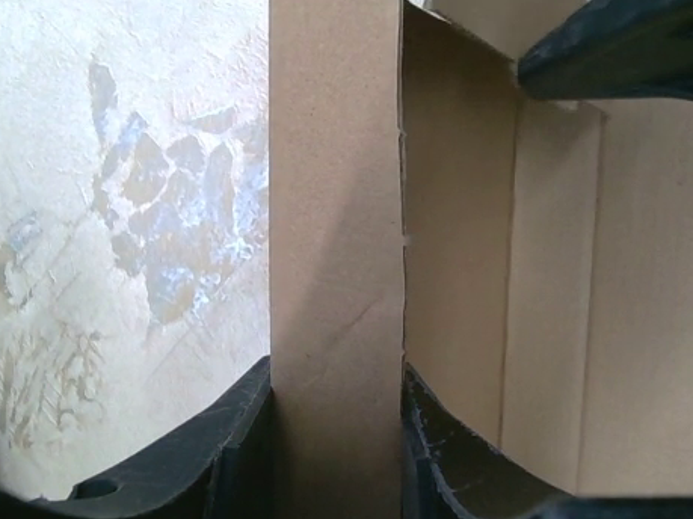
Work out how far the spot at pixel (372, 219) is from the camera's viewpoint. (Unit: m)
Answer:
~0.103 m
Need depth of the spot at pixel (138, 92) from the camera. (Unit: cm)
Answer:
~25.4 cm
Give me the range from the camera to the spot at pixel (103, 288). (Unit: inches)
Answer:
~10.5 in
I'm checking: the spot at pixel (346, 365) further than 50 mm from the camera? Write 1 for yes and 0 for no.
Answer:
1
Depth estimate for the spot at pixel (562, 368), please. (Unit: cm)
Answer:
~21.3 cm
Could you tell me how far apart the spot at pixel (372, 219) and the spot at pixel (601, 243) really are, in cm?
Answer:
~13.2 cm
